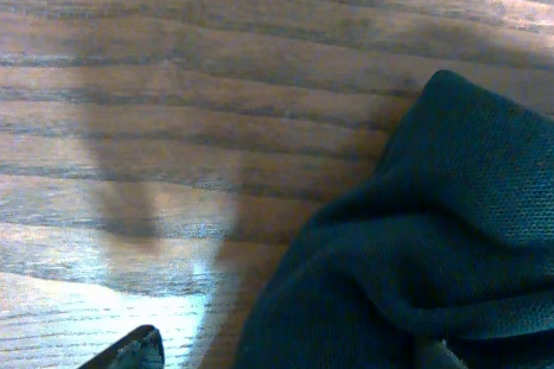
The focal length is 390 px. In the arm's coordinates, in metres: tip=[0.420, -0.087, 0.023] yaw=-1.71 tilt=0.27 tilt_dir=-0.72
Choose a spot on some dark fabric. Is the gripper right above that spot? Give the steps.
Dark fabric: pixel (491, 248)
Going straight down, the gripper lands at: (286, 344)
Offset right in the picture: about 0.048 m
Offset up in the picture: about 0.026 m
Picture right, in the arm's axes = (cos(yaw), sin(yaw)) = (cos(-1.71), sin(-1.71)) = (-0.139, -0.990)
Picture up, in the arm's axes = (-sin(yaw), cos(yaw)) = (0.990, -0.139)
Move = offset right * picture right + offset up * picture up = 0.048 * (-0.139, -0.990) + 0.026 * (0.990, -0.139) = (0.019, -0.051) m
Goal = tip + move = (0.420, -0.087) + (0.019, -0.051) = (0.439, -0.138) m
Length of the move = sqrt(0.019^2 + (-0.051)^2) = 0.054 m
Lined up (within 0.02 m)? 0.054 >= 0.02, so no
